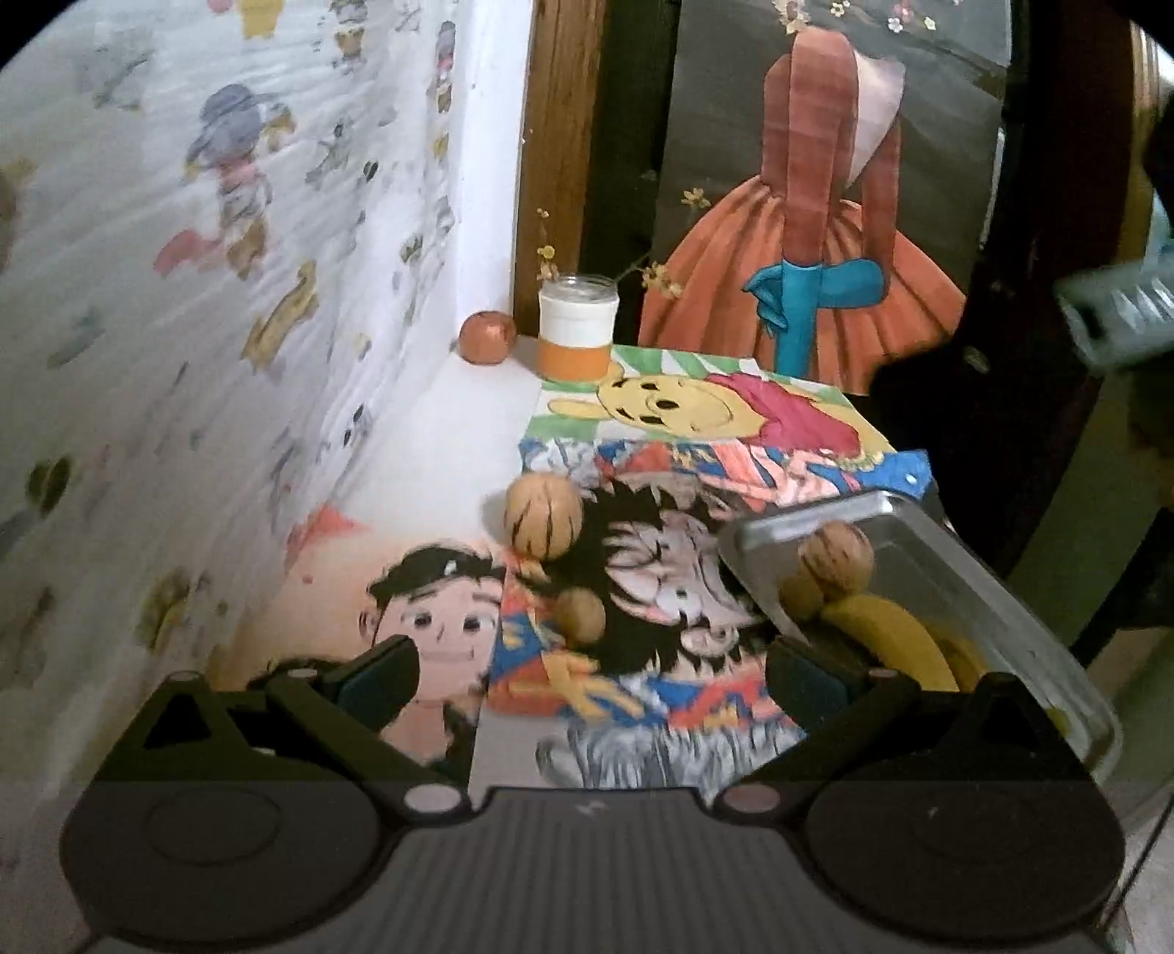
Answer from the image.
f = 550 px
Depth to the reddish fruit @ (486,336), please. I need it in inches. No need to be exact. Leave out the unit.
22
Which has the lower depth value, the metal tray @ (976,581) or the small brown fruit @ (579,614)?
small brown fruit
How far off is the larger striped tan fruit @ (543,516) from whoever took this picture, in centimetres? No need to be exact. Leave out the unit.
32
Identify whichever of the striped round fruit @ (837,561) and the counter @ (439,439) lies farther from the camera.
counter
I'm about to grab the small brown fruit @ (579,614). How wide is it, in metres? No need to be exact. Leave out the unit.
0.03
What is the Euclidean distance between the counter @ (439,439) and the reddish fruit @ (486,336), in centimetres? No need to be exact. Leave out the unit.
18
